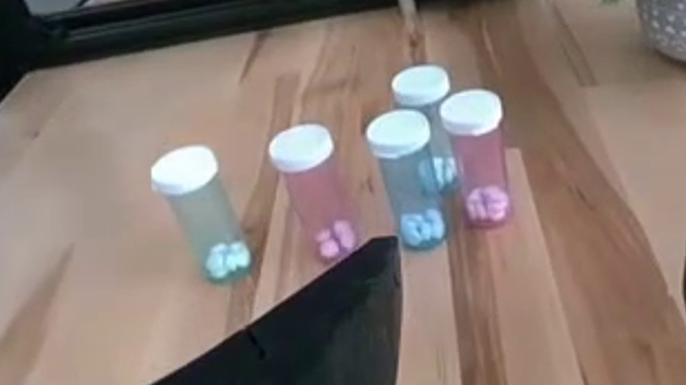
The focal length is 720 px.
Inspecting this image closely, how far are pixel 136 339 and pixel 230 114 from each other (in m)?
0.182

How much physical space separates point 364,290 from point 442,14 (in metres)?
0.472

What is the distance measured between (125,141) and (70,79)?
0.131 meters

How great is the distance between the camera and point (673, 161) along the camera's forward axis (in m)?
0.333

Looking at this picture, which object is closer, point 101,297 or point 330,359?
point 330,359

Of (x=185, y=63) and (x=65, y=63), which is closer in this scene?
(x=185, y=63)

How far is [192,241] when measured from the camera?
13.57 inches

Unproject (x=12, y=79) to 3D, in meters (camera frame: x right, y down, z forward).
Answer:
(-0.248, -0.089, 0.607)

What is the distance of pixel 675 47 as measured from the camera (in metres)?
0.381

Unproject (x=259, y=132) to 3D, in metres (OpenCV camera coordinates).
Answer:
(-0.048, -0.037, 0.456)

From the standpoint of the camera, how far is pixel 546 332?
27.6 centimetres

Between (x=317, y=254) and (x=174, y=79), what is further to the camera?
(x=174, y=79)

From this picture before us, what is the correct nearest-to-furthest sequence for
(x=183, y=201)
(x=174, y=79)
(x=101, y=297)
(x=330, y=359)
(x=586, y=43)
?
(x=330, y=359)
(x=183, y=201)
(x=101, y=297)
(x=586, y=43)
(x=174, y=79)

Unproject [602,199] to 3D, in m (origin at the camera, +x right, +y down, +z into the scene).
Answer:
(0.122, 0.004, 0.327)

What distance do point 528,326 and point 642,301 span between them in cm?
4.6

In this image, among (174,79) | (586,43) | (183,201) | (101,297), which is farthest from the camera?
(174,79)

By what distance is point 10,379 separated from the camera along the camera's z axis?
340mm

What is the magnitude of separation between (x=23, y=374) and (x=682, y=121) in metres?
0.329

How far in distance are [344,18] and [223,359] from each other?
0.516m

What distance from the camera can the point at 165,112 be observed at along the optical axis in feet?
1.653

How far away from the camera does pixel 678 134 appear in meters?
0.349

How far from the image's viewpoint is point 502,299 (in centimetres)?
29.6

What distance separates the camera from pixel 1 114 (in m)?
0.562
